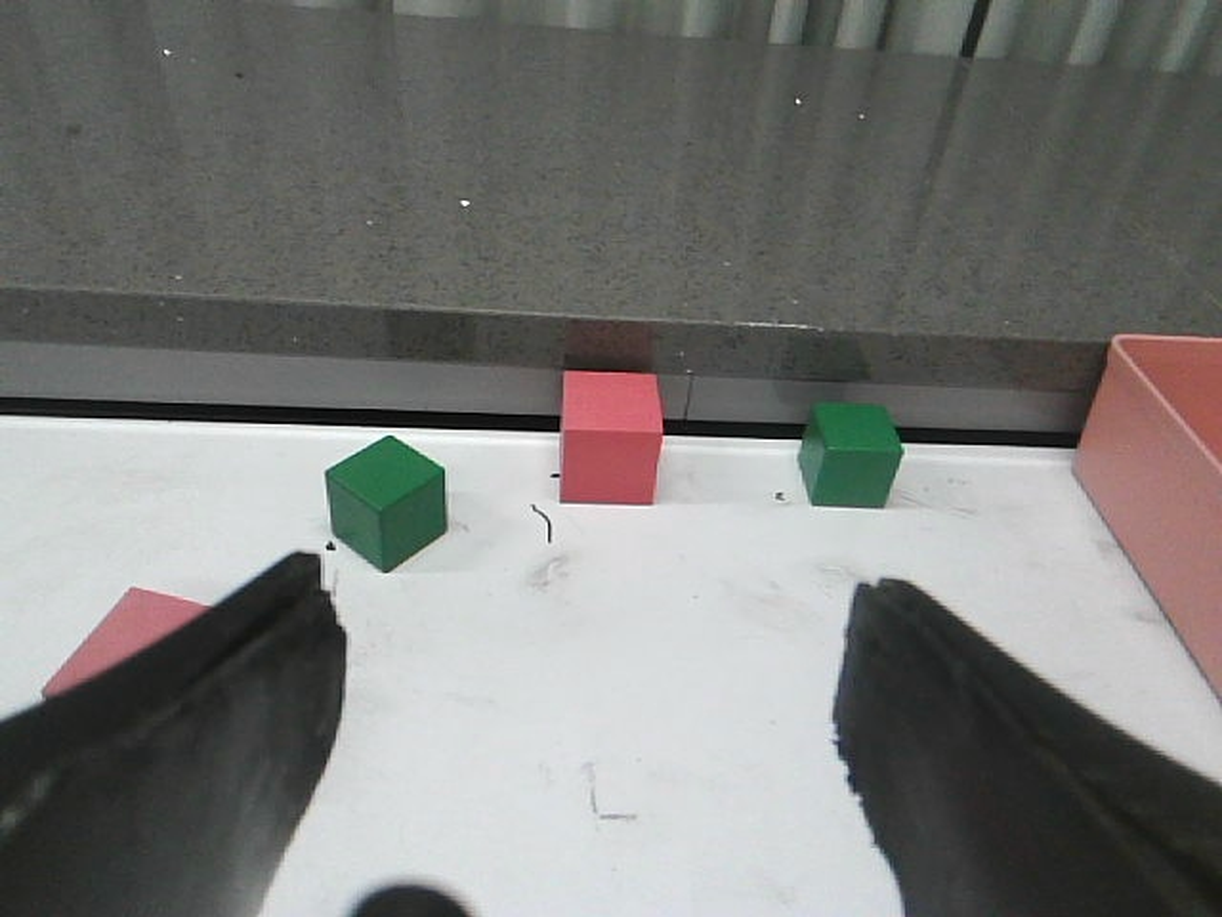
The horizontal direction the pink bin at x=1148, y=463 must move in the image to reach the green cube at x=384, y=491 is left.
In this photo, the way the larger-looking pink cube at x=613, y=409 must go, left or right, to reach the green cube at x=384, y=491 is left.
